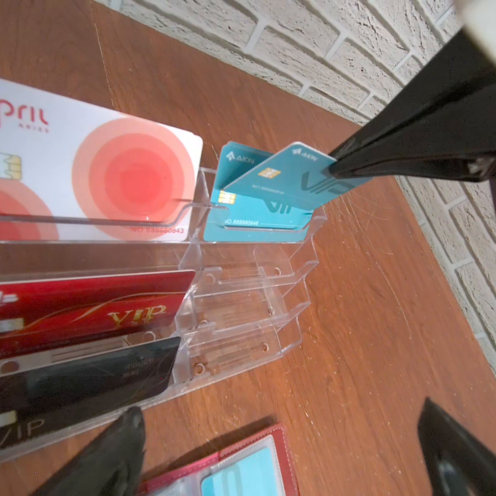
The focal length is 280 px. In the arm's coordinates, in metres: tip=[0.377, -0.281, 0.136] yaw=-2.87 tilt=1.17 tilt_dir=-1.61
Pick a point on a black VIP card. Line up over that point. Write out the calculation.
Black VIP card: pixel (10, 408)
Going straight down, the gripper lands at: (167, 442)
Gap right in the picture ≈ -0.079 m
Gap up in the picture ≈ 0.007 m
Picture right, in the arm's axes = (cos(yaw), sin(yaw)) = (cos(-2.87), sin(-2.87)) = (-0.963, -0.268)
Picture up, in the arm's axes = (-sin(yaw), cos(yaw)) = (0.268, -0.963)
Move = gap right × picture right + gap up × picture up = -0.079 × (-0.963, -0.268) + 0.007 × (0.268, -0.963) = (0.078, 0.014) m
Target = tip + move = (0.377, -0.281) + (0.078, 0.014) = (0.455, -0.267) m
Length of the move = √(0.078² + 0.014²) = 0.079 m
Lined up before moving (within 0.02 m)? 0.079 ≥ 0.02, so no
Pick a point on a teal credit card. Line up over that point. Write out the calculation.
Teal credit card: pixel (292, 178)
Going straight down, the gripper lands at: (167, 442)
Gap right in the picture ≈ 0.005 m
Gap up in the picture ≈ 0.112 m
Picture right, in the arm's axes = (cos(yaw), sin(yaw)) = (cos(-2.87), sin(-2.87)) = (-0.963, -0.268)
Picture up, in the arm's axes = (-sin(yaw), cos(yaw)) = (0.268, -0.963)
Move = gap right × picture right + gap up × picture up = 0.005 × (-0.963, -0.268) + 0.112 × (0.268, -0.963) = (0.025, -0.109) m
Target = tip + move = (0.377, -0.281) + (0.025, -0.109) = (0.402, -0.390) m
Length of the move = √(0.025² + (-0.109)²) = 0.112 m
Lined up before moving (within 0.02 m)? 0.112 ≥ 0.02, so no
